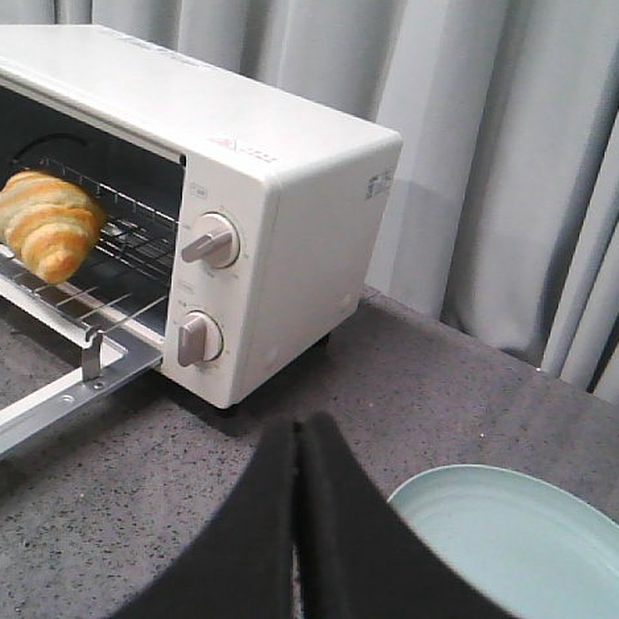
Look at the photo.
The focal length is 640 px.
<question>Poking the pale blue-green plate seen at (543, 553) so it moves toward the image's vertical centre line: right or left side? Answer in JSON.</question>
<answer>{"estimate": "right"}</answer>
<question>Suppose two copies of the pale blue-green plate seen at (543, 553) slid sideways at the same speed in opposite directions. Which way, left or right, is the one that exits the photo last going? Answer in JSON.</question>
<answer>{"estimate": "left"}</answer>
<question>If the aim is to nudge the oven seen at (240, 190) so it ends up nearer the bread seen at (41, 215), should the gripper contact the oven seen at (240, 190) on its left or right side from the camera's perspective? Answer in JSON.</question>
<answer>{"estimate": "right"}</answer>
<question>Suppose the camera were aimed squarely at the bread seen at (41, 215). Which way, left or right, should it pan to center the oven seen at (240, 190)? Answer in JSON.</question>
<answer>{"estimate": "right"}</answer>
